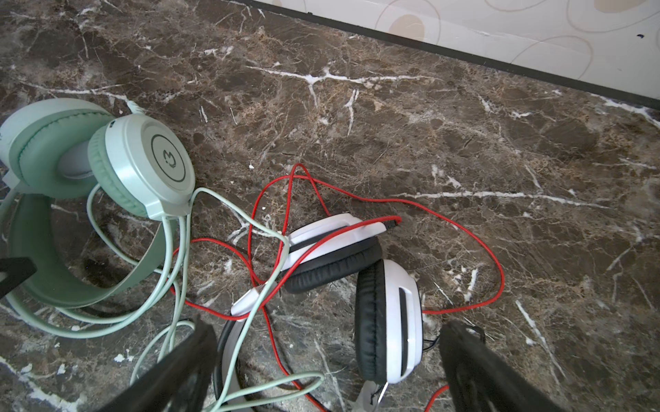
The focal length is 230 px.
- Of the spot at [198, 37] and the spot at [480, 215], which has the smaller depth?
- The spot at [480, 215].
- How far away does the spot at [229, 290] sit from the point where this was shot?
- 275 mm.
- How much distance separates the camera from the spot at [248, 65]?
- 345 mm.
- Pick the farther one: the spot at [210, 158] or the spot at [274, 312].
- The spot at [210, 158].
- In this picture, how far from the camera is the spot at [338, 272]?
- 187 mm.
